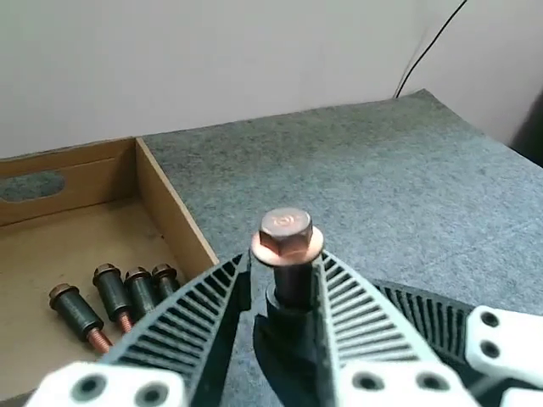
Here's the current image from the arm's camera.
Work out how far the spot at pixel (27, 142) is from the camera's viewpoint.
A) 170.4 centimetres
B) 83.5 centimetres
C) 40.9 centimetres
C) 40.9 centimetres
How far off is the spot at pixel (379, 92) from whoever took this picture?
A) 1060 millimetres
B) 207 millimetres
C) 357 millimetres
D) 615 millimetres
D) 615 millimetres
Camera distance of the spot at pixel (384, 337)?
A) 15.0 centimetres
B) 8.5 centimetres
B) 8.5 centimetres
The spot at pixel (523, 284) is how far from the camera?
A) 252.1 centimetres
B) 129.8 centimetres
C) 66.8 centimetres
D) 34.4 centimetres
D) 34.4 centimetres
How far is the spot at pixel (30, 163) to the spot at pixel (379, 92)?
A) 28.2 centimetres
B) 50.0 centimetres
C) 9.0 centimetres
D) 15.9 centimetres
B) 50.0 centimetres
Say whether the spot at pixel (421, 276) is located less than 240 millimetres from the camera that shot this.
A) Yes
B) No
B) No
